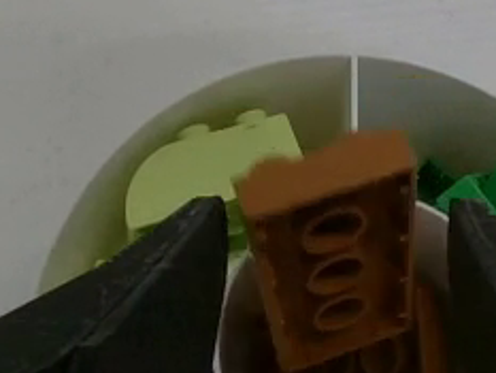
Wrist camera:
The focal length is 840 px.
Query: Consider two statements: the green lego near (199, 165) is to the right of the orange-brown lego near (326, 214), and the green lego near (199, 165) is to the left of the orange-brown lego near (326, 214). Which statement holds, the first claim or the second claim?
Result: The second claim
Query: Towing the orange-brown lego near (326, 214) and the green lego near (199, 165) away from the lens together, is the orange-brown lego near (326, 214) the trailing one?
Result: Yes
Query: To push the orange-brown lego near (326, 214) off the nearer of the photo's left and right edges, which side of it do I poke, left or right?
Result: Left
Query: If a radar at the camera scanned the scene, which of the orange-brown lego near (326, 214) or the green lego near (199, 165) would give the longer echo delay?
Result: The green lego
